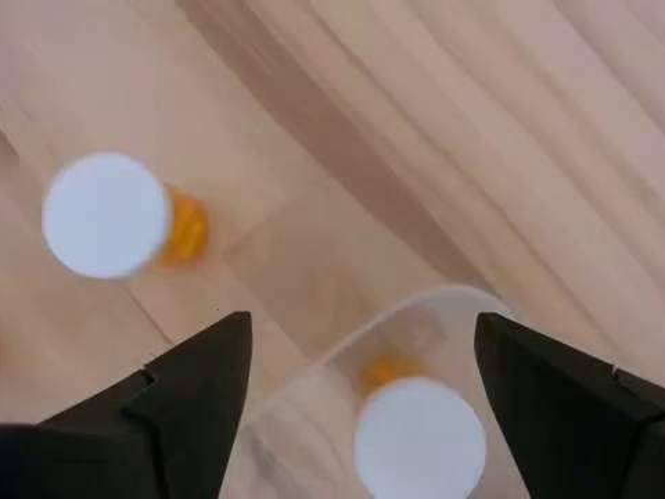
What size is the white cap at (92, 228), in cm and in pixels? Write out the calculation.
Real span ≈ 4.4 cm
Edge pixels: (61, 260), (149, 172)
Apparent span = √((149 − 61)² + (260 − 172)²) = 124 px
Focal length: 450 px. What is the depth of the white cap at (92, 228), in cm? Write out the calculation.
Distance from the camera = focal length × real span / apparent span = 450 × 4.4 / 124 = 16.0 cm
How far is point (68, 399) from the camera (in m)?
0.223
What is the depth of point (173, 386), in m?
0.068
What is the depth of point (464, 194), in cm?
22.2
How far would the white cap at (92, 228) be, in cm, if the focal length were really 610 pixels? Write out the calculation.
Distance from the camera = focal length × real span / apparent span = 610 × 4.4 / 124 = 21.6 cm
